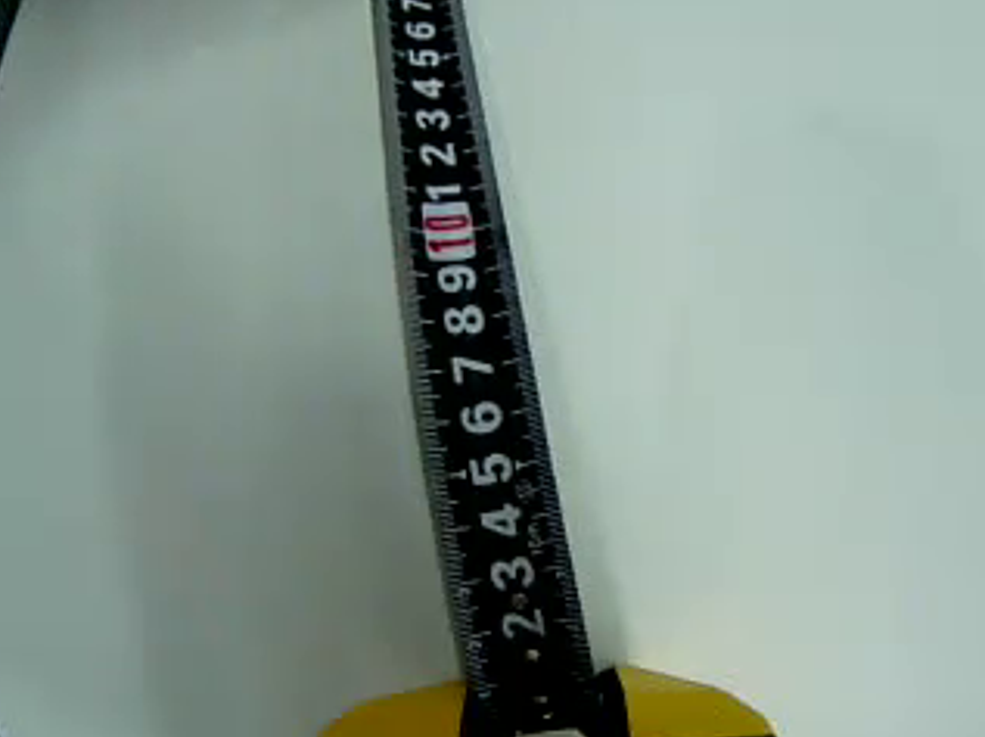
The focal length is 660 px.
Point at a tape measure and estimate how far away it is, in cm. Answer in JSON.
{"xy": [495, 508], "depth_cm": 11.8}
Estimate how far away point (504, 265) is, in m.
0.131
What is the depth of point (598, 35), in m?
0.156
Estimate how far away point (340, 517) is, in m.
0.134
